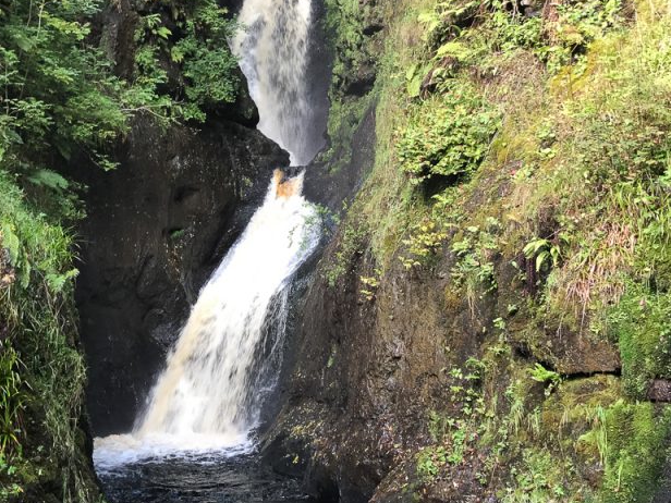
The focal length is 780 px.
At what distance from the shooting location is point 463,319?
9.14m

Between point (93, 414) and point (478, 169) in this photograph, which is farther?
point (93, 414)

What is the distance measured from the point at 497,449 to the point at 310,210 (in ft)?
30.6

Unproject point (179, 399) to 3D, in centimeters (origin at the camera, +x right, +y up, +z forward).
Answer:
(-298, -281, 1477)

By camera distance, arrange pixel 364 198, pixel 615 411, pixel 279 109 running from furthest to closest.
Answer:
pixel 279 109 → pixel 364 198 → pixel 615 411

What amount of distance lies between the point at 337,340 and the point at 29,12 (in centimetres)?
751

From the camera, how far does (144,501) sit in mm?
10792

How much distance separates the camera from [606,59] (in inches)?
347

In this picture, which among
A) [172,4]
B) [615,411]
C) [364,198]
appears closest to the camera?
[615,411]

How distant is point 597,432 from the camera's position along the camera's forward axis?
701cm

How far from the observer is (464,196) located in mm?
9833

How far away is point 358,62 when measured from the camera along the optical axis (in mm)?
17223

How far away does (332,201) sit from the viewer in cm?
1620

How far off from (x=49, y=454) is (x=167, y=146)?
411 inches

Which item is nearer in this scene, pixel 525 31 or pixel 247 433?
pixel 525 31

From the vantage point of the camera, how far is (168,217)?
1642 cm

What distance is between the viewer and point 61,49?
13.3 meters

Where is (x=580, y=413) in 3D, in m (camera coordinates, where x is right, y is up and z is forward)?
(2.18, -1.45, 7.25)

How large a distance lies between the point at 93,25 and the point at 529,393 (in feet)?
39.3

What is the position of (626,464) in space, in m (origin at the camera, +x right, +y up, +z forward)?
(2.38, -1.75, 6.66)

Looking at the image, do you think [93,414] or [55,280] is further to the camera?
[93,414]

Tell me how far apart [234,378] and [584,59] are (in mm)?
8337

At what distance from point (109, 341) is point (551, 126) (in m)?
10.1
